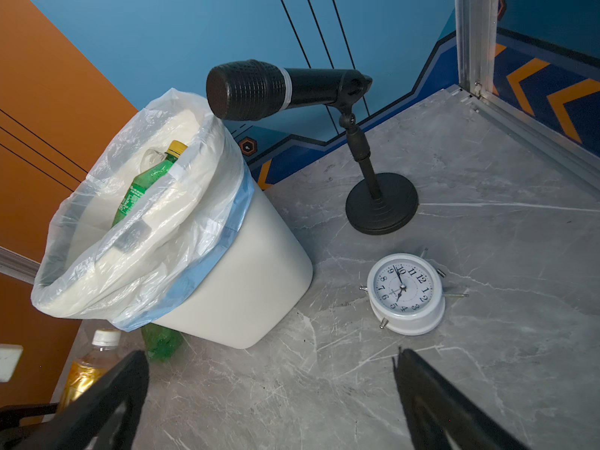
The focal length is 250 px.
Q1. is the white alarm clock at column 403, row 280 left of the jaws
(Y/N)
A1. N.

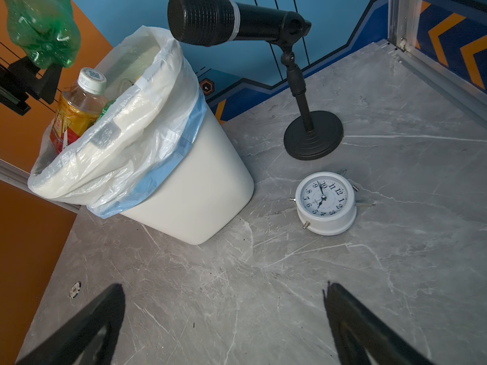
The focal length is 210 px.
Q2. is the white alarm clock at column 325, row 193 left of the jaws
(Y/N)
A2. N.

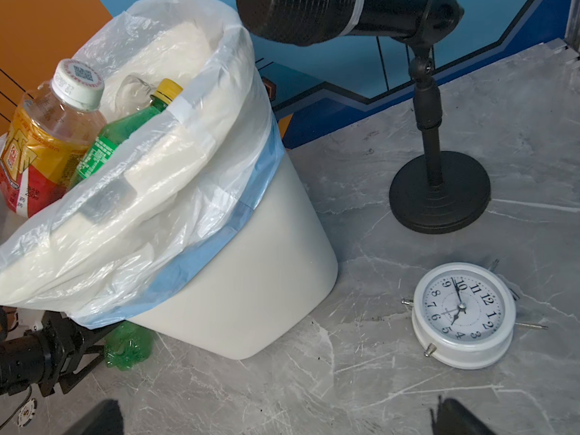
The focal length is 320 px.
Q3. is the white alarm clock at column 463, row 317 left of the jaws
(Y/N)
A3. N.

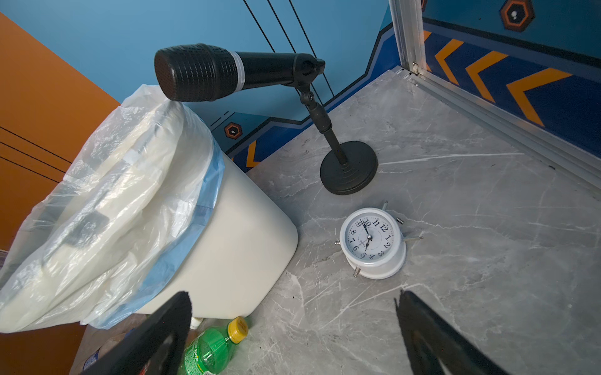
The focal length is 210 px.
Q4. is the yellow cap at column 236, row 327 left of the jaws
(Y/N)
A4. Y.

